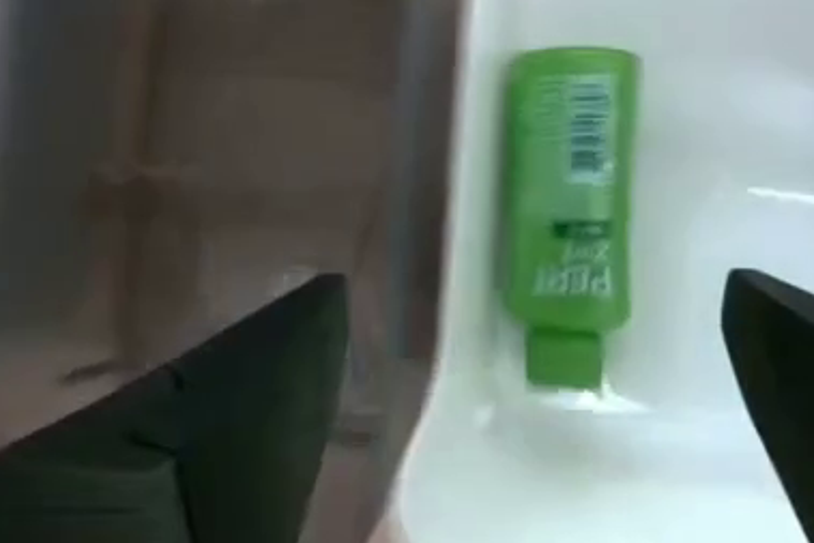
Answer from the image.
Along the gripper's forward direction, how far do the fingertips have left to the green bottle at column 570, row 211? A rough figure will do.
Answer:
4 in
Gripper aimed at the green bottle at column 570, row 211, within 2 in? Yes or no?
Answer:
yes
